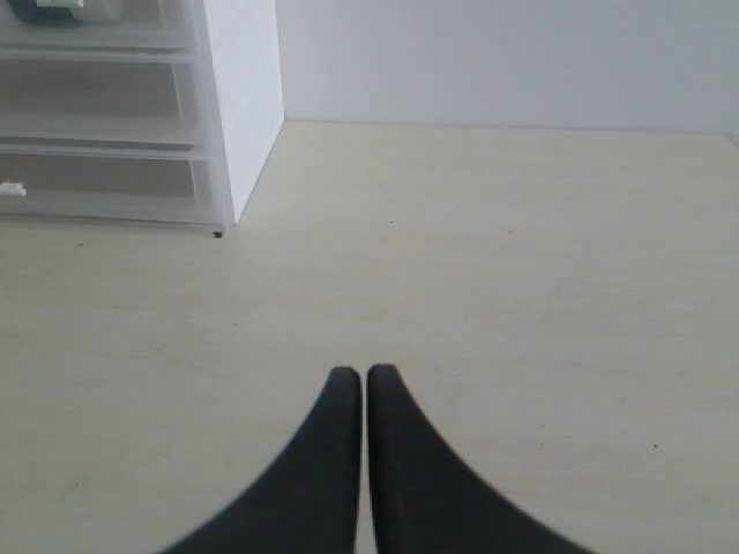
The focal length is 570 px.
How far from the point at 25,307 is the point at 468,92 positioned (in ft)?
1.582

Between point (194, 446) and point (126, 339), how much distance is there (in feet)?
0.344

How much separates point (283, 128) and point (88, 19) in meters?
0.283

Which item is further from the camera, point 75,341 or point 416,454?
point 75,341

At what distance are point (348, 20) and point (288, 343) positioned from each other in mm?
386

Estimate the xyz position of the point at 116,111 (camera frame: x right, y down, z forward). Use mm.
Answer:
(-194, -109, 442)

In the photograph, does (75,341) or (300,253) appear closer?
(75,341)

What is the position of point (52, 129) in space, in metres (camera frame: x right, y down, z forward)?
(-0.246, -0.095, 0.448)

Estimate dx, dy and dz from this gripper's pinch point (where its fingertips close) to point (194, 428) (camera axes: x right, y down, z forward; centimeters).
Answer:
(-9.7, 6.7, 20.1)

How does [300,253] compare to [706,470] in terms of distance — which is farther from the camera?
[300,253]

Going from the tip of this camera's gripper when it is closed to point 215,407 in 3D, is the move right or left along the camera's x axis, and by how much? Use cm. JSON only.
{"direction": "left", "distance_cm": 8.8}

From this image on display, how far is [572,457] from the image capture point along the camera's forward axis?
0.310 metres

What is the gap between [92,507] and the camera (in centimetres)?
28.3

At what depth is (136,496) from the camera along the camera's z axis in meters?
0.288

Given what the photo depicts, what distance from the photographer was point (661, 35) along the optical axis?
597 mm

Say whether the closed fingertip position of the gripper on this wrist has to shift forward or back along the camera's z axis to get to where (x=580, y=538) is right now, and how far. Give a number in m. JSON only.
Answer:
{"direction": "forward", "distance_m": 0.154}

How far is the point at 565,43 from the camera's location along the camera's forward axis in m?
0.608

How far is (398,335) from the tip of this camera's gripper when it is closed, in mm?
267

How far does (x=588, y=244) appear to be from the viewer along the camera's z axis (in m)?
0.480

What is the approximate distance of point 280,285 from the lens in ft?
1.404

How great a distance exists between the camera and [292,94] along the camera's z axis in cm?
66.1

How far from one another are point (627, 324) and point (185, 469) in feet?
0.981

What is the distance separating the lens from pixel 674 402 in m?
0.343

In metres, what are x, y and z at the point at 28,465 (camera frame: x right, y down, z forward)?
(-0.178, 0.112, 0.301)

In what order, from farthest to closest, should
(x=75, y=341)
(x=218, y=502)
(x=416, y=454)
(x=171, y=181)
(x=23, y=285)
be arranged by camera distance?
(x=171, y=181) → (x=23, y=285) → (x=75, y=341) → (x=218, y=502) → (x=416, y=454)

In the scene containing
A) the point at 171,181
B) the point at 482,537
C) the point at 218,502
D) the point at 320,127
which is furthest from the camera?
the point at 320,127

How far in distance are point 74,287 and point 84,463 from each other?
0.525 feet
